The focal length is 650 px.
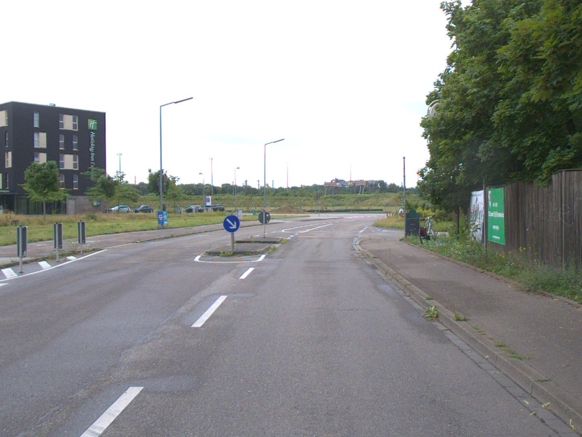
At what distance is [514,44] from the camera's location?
6.39 metres

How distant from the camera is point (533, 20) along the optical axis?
645 centimetres

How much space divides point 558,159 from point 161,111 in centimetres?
3715

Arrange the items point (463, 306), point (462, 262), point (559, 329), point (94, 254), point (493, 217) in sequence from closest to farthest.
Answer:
point (559, 329) < point (463, 306) < point (462, 262) < point (493, 217) < point (94, 254)

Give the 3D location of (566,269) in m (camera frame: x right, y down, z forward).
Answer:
(4.73, 0.84, 11.00)

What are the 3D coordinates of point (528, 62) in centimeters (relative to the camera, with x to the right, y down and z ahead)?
(239, -149, 643)

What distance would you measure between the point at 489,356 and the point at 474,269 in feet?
28.2

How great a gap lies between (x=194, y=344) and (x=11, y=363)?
1934 millimetres

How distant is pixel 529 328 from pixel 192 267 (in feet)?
38.5

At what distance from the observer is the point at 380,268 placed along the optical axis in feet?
57.2

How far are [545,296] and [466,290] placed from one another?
146 centimetres

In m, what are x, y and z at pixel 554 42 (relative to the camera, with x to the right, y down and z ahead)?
(2.45, -1.56, 5.93)

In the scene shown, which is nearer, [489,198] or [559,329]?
[559,329]

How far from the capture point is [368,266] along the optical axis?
18507mm

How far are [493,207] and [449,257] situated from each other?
2193mm

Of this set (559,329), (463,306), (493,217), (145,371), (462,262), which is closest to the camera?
(145,371)

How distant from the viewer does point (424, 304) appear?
34.9 feet

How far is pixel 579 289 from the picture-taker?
1000 centimetres

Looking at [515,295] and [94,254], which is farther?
[94,254]

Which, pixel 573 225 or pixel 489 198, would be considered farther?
pixel 489 198

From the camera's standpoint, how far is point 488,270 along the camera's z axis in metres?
14.2

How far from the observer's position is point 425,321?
30.3 ft

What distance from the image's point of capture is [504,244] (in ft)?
58.1
